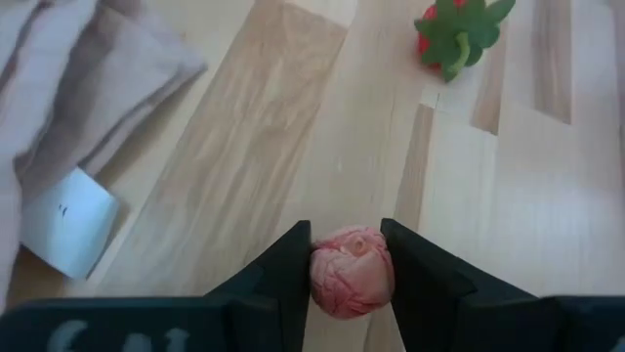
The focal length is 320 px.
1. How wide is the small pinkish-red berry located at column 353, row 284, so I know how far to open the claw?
2.3 cm.
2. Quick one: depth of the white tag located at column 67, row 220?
9.5 cm.
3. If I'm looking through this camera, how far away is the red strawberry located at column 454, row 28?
13.9 cm.
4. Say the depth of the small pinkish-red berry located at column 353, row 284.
8.4 cm.
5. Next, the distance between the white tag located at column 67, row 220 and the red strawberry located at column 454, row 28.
16.4 cm.
